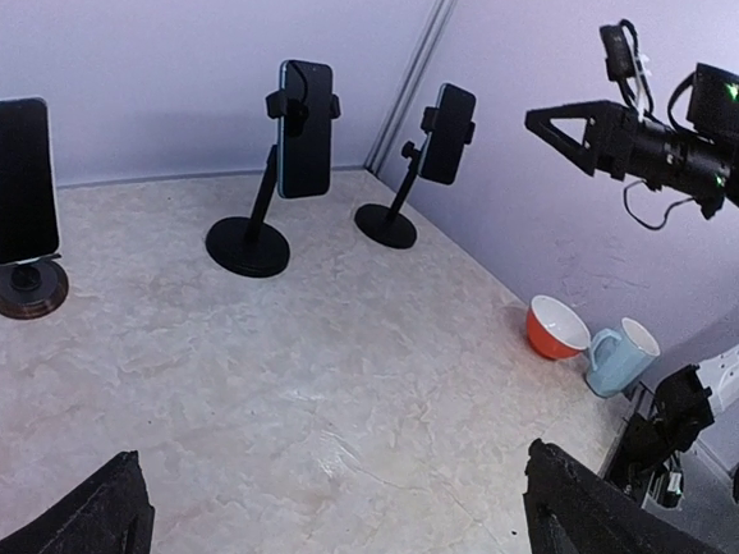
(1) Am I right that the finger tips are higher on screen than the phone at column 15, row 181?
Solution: no
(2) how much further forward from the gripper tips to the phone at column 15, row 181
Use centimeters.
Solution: approximately 26.4 cm
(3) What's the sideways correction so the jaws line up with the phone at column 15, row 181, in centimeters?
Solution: left: 27.9 cm
